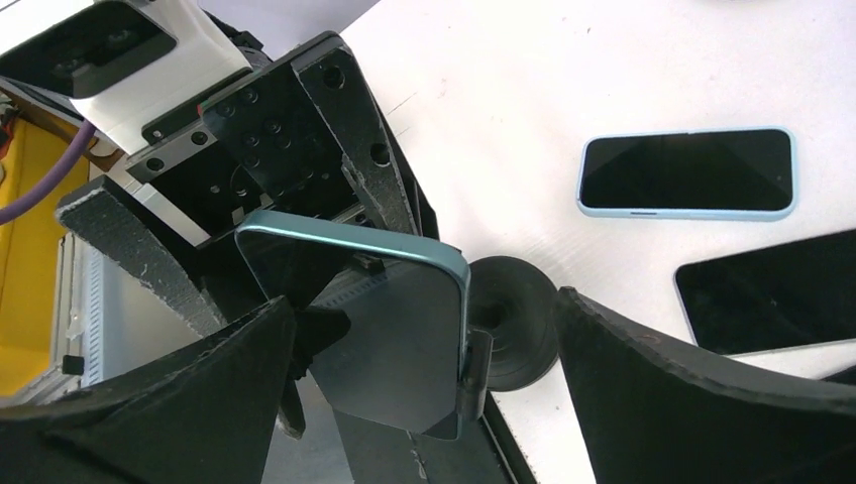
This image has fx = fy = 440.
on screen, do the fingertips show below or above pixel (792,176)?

Below.

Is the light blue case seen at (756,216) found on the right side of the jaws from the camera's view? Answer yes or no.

Yes.

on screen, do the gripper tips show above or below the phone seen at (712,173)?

Below.

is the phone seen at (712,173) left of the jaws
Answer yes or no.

No.

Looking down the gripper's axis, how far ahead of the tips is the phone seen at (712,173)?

Approx. 0.181 metres.

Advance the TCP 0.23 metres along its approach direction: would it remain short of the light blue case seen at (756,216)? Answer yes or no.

No.

